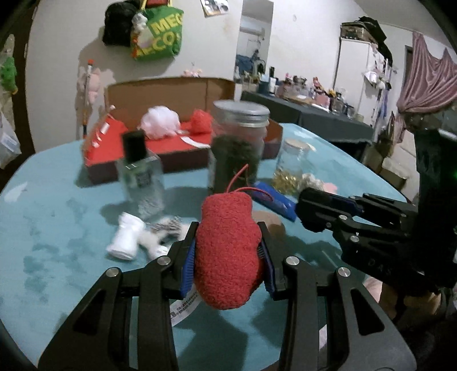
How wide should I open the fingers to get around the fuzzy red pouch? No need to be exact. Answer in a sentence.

In reality, the fuzzy red pouch is 33 millimeters wide.

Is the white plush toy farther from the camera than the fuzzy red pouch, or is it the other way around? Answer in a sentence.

As for the white plush toy and the fuzzy red pouch, the farther away is the white plush toy.

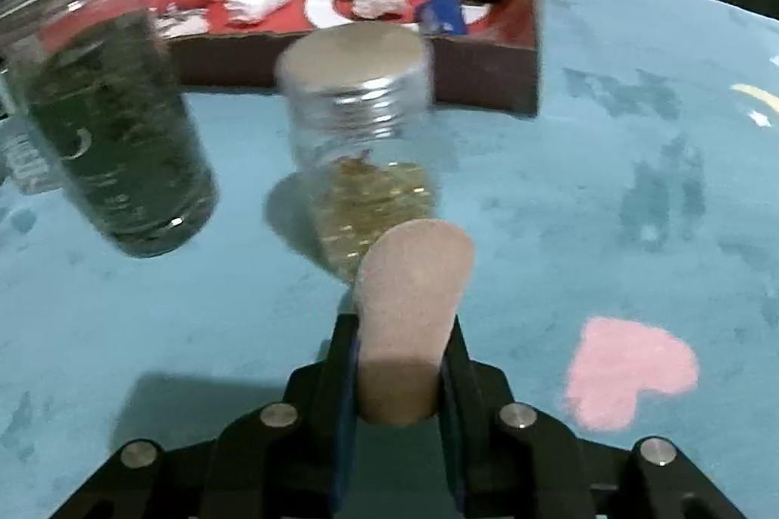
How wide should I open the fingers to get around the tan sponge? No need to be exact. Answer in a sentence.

In reality, the tan sponge is 26 millimeters wide.

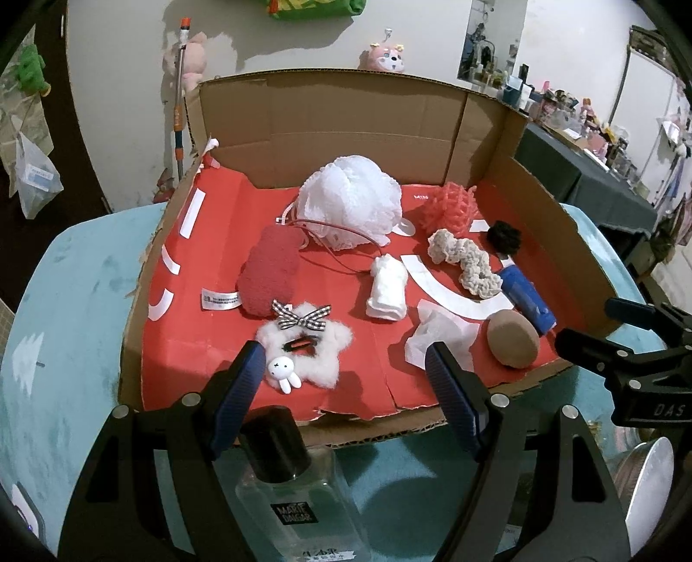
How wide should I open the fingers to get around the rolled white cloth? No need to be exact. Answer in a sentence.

In reality, the rolled white cloth is 24 millimeters wide.

